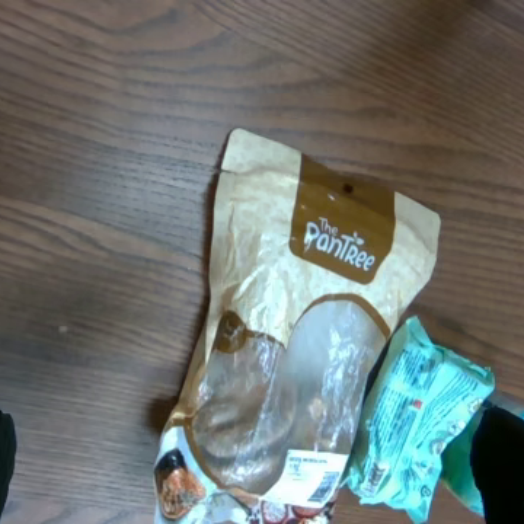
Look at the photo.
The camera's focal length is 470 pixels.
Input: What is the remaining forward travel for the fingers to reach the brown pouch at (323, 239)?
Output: 17.1 centimeters forward.
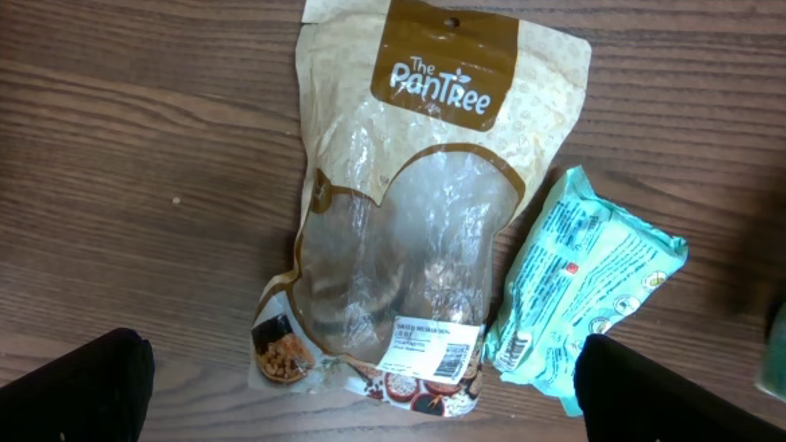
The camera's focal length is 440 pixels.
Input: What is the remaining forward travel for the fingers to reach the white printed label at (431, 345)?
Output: 10.2 centimeters forward.
